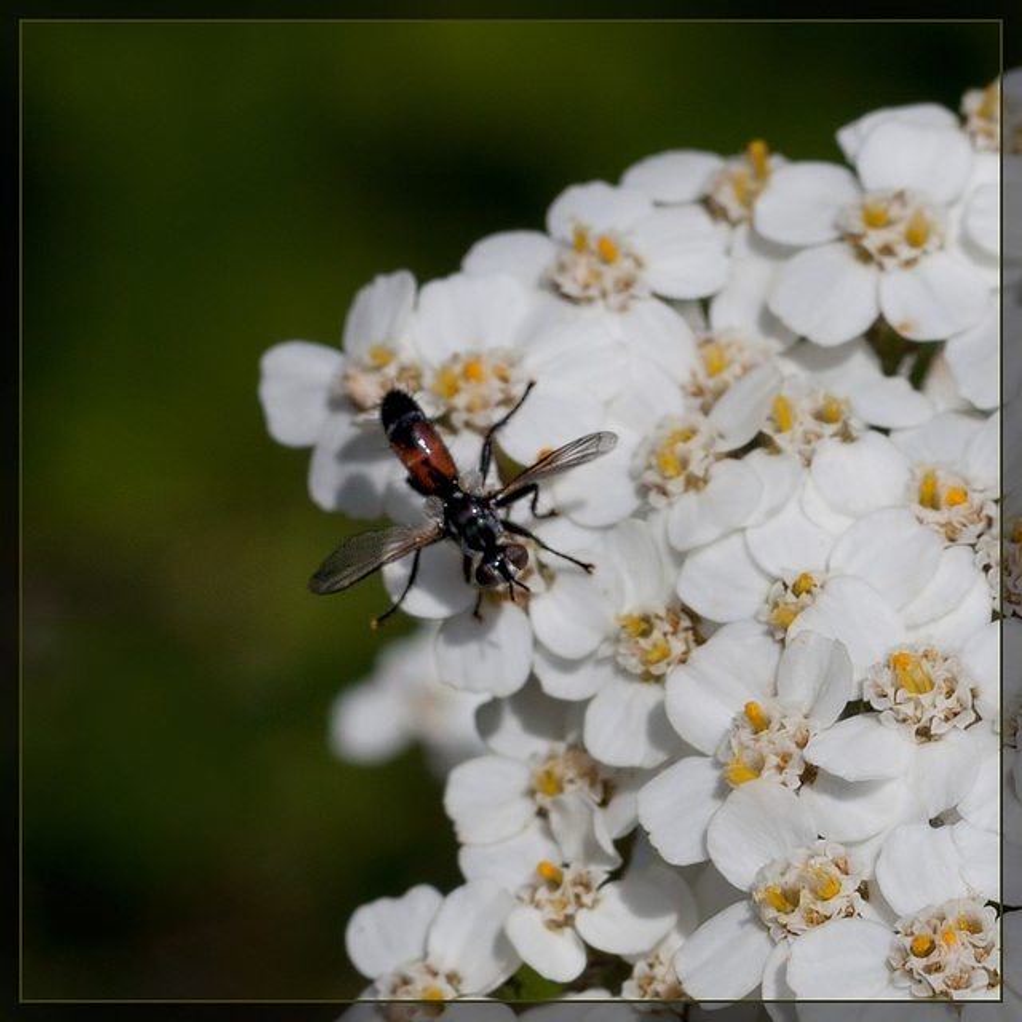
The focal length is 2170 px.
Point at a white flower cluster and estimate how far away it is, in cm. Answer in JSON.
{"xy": [714, 583], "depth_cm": 5.9}
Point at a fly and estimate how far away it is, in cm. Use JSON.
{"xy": [455, 508], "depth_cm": 6.1}
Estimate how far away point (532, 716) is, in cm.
6.3
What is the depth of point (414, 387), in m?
0.07
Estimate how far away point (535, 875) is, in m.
0.06
